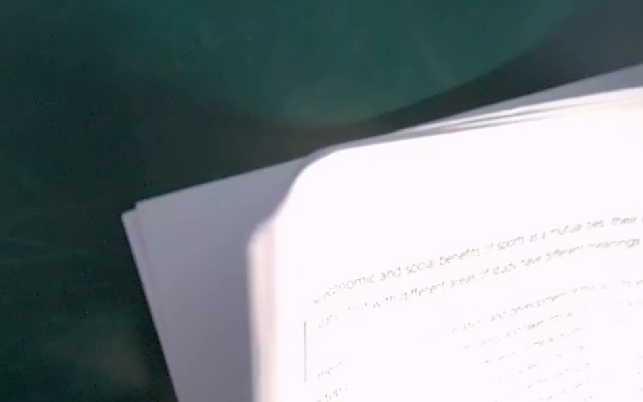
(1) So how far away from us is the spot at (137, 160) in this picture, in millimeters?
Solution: Approx. 86 mm
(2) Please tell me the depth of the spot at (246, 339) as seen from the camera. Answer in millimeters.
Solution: Approx. 97 mm
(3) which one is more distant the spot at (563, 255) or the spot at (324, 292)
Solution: The spot at (563, 255)
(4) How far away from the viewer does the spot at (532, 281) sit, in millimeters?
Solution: Approx. 135 mm
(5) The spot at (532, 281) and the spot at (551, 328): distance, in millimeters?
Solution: Approx. 20 mm
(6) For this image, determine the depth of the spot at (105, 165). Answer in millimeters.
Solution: Approx. 83 mm
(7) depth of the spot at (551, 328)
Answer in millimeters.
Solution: Approx. 142 mm
